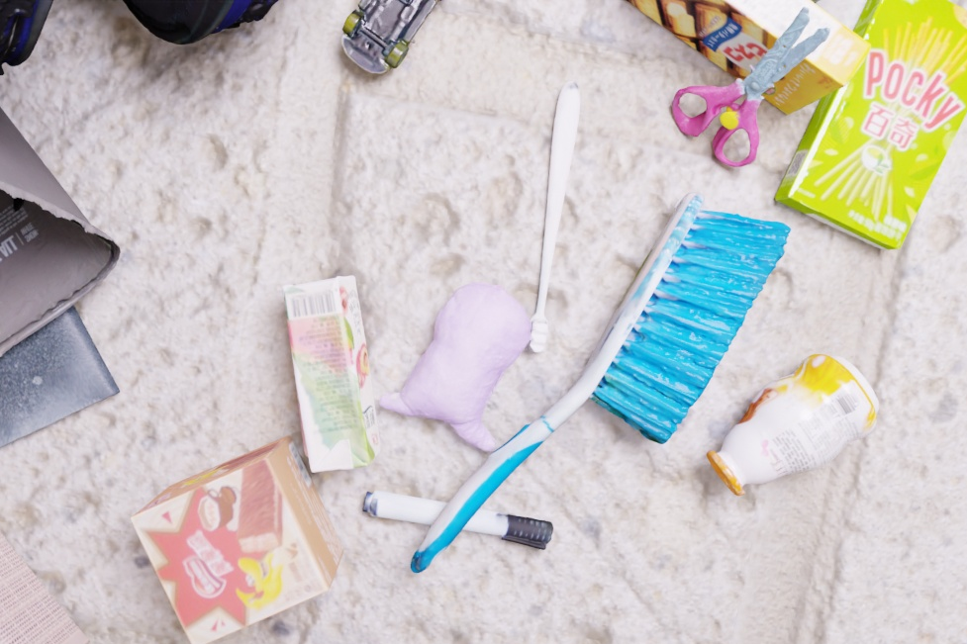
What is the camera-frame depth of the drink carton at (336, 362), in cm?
58.9
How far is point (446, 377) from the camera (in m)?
0.579
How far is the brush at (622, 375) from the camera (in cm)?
59.2
